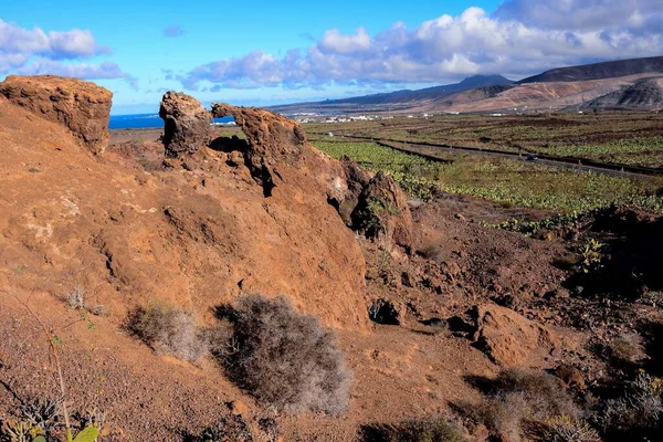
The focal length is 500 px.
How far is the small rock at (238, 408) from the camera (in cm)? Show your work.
Endpoints: (228, 408), (248, 408)
True size ~ 27.1 cm
Size in the image = 248 - 228 = 20 px
Depth = focal length * true size / size in the image = 500 * 27.1 / 20 = 677.5 cm
